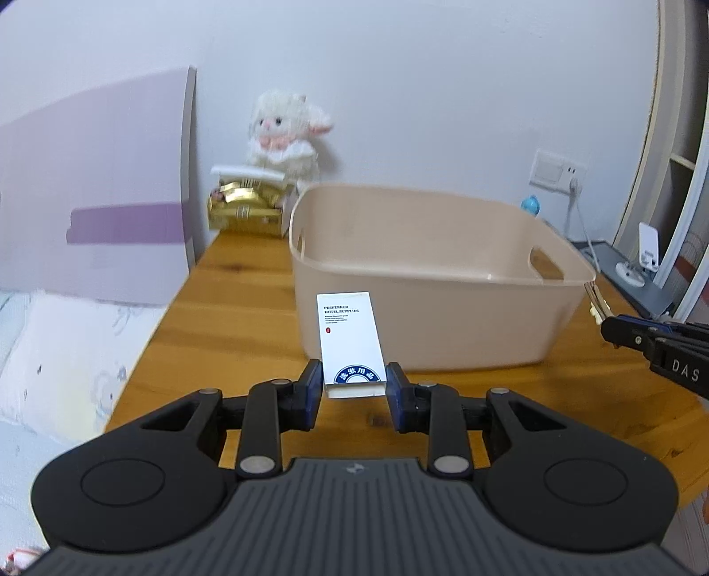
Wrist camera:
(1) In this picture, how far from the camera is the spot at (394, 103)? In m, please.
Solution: 0.621 m.
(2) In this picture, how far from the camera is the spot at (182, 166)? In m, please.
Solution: 0.594 m.
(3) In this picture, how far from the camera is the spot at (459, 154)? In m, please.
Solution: 0.689 m.
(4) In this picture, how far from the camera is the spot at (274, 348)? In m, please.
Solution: 0.325 m.
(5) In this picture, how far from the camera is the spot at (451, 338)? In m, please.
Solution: 0.278 m.
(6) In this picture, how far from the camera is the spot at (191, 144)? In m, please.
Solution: 0.640 m.
